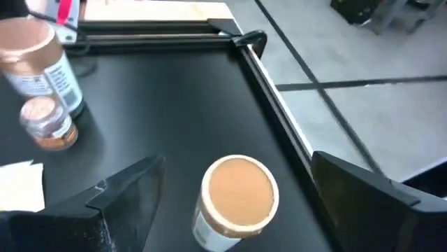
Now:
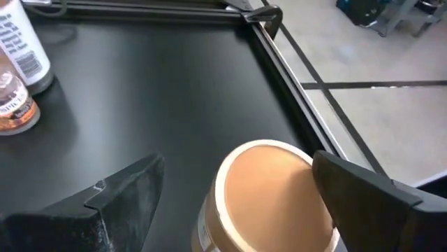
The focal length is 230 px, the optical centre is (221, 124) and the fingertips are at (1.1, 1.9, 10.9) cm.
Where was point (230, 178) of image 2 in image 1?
[212, 180]
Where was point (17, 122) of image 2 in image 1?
[65, 141]
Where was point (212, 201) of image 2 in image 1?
[201, 201]
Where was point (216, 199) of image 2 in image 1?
[203, 199]
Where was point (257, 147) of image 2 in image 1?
[233, 159]
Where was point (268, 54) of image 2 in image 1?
[254, 75]
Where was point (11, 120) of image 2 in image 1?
[61, 140]
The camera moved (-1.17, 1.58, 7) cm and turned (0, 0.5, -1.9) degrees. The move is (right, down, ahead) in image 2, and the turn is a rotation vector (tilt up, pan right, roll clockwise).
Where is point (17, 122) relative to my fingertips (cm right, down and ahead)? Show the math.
In image 1: (65, 141)
Lens distortion: small
Without the rotation = (65, 141) rotated by (0, -0.5, 1.9) degrees = (62, 136)
Parallax in x = 62 - 17 = 45 px
Pixels from centre = 62 - 221 = -159 px
Depth = (focal length * move right - pixels from centre * move ahead) / parallax = (230 * (-1.17) - (-159) * 7) / 45 = (-269.1 - (-1113)) / 45 = 843.9 / 45 = 18.8 cm
Right of the camera ~ -16.9 cm
Down from the camera ~ -0.2 cm
From the fingertips = (right, down, depth) - fingertips = (-16.9, -0.2, 18.8) - (1.1, 1.9, 10.9) = (-18.0, -2.1, 7.9) cm
Is that point where the fingertips would close? no
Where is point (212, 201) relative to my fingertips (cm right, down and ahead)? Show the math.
In image 1: (201, 201)
Lens distortion: too large to triangulate
Estimated depth ~ 9.4 cm
Right of the camera = (x - centre x) * depth / focal length = (212 - 221) * 9.4 / 230 = -0.4 cm
Down from the camera = (y - centre y) * depth / focal length = (201 - 124) * 9.4 / 230 = 3.1 cm
From the fingertips = (right, down, depth) - fingertips = (-0.4, 3.1, 9.4) - (1.1, 1.9, 10.9) = (-1.5, 1.2, -1.5) cm
Is that point where the fingertips would close? yes
